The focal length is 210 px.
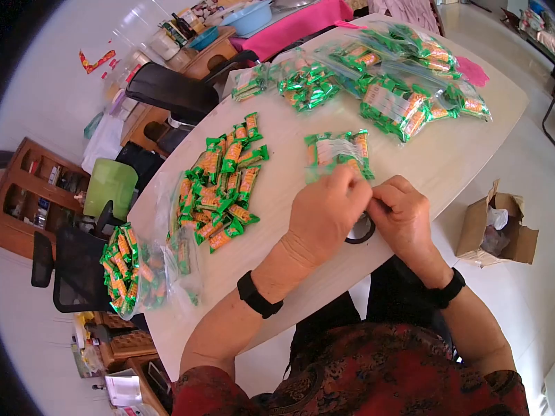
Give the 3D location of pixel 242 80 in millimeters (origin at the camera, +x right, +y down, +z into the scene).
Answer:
(-103, -341, 490)

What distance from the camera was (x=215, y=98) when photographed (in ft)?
3.007

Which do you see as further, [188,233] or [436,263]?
[188,233]

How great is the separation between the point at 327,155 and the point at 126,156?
5.446 ft

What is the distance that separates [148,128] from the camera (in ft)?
3.289

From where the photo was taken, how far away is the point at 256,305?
241mm

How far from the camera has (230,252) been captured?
38.6 centimetres

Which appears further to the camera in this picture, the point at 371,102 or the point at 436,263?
the point at 371,102

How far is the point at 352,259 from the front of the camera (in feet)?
0.945

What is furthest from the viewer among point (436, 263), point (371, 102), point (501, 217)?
point (501, 217)

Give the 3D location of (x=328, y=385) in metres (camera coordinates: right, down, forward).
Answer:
(0.061, 0.242, 0.208)

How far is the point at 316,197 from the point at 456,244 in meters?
0.916

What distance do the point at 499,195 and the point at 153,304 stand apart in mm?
1135

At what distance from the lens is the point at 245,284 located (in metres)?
0.248

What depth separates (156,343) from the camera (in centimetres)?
41.6

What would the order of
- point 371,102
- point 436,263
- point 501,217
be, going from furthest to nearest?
point 501,217 → point 371,102 → point 436,263

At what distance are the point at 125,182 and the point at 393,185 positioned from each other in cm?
166.3

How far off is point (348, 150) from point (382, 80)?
0.477 ft

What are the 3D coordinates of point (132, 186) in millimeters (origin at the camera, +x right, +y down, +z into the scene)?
(-1111, -180, 1334)

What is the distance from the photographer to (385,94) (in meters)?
0.276

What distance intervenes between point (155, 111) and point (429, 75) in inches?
47.80

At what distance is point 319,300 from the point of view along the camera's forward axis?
11.73 inches
